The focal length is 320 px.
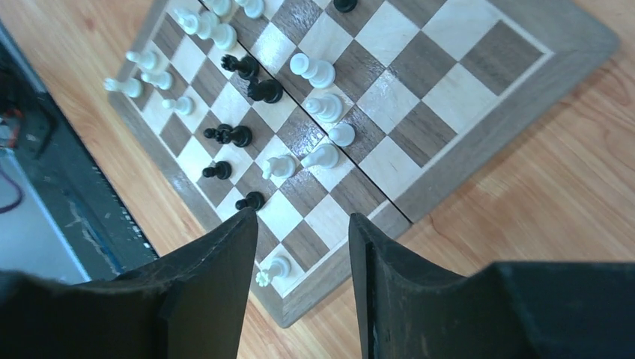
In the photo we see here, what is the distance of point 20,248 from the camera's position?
1.553 feet

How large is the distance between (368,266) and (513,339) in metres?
0.061

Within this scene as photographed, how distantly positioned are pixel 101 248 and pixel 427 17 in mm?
428

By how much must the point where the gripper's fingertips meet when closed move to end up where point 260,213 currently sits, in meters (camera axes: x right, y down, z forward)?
(-0.037, 0.011, 0.111)

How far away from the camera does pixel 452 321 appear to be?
0.046 m

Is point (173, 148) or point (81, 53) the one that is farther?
point (81, 53)

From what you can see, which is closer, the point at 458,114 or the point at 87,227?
the point at 458,114

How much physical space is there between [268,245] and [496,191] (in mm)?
172

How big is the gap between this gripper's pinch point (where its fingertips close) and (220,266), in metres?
0.062

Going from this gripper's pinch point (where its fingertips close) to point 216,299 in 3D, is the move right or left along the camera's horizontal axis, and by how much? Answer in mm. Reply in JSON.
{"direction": "left", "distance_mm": 21}

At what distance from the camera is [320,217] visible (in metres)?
0.238

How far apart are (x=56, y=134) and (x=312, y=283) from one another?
1.288ft

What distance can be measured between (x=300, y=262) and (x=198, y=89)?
16.8 centimetres

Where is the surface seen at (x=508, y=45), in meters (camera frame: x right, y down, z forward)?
(0.109, -0.074, 0.178)

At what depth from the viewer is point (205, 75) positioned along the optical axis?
269 millimetres

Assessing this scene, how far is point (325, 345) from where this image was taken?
278 mm

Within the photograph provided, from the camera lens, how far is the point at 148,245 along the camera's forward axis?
14.24 inches

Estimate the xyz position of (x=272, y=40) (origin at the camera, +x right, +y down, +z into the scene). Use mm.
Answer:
(-31, -102, 238)

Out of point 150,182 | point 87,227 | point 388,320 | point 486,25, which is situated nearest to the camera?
point 388,320

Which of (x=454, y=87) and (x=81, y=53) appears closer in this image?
(x=454, y=87)

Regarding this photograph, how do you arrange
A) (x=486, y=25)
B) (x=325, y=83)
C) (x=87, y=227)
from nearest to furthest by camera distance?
1. (x=486, y=25)
2. (x=325, y=83)
3. (x=87, y=227)

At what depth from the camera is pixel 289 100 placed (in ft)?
0.780

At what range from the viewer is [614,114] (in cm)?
18.1

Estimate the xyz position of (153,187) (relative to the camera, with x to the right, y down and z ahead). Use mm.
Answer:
(-175, 11, 347)

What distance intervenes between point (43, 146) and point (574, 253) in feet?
1.870

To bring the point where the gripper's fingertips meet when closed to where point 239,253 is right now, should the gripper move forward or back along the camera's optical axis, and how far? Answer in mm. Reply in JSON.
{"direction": "back", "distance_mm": 36}

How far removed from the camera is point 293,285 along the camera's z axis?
25.5 cm
